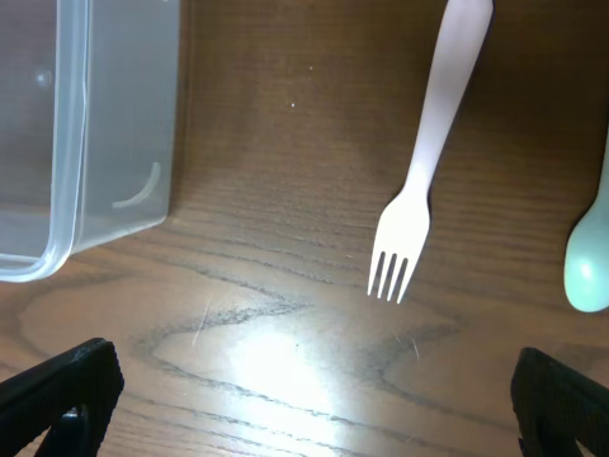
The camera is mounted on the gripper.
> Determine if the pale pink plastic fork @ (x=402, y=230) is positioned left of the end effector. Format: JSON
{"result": false}
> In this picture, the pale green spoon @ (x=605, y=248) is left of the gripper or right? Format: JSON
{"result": "right"}
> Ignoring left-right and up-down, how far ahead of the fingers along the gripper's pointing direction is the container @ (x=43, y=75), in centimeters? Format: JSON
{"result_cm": 18.1}
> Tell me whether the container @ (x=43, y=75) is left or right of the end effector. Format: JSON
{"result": "left"}
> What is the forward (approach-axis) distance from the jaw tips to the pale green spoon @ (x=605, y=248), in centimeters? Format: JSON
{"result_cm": 10.5}
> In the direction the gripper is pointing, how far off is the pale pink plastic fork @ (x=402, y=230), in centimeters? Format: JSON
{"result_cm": 12.6}
